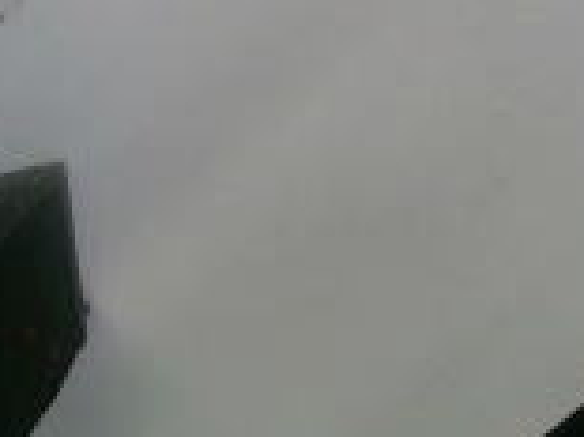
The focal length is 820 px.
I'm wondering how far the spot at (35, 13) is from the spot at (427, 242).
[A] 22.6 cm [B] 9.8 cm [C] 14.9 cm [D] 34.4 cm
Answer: [C]
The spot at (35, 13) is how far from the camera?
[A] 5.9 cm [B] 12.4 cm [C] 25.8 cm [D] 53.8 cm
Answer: [C]
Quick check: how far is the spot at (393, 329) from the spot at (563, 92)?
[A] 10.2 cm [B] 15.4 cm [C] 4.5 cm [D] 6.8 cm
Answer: [A]
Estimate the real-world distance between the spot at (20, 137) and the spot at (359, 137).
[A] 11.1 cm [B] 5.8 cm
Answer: [A]
